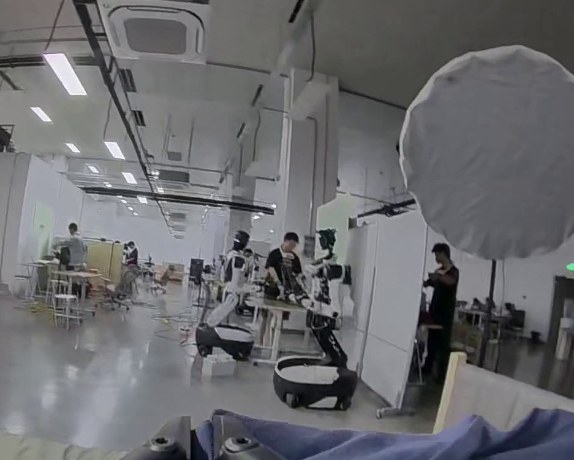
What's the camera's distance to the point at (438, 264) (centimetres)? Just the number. 434.3
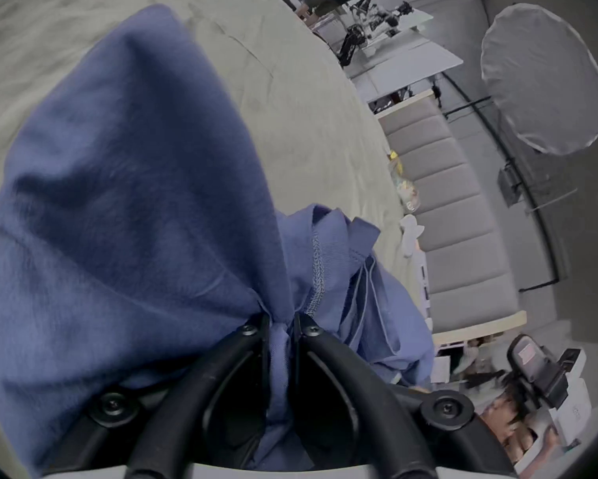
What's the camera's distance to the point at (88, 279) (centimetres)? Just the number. 6.2
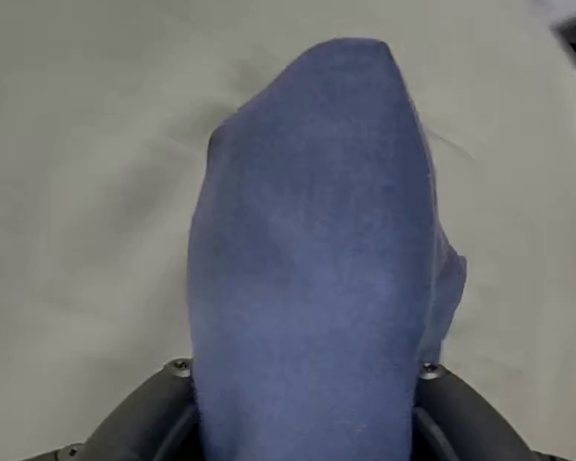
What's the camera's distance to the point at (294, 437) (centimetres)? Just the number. 7.6
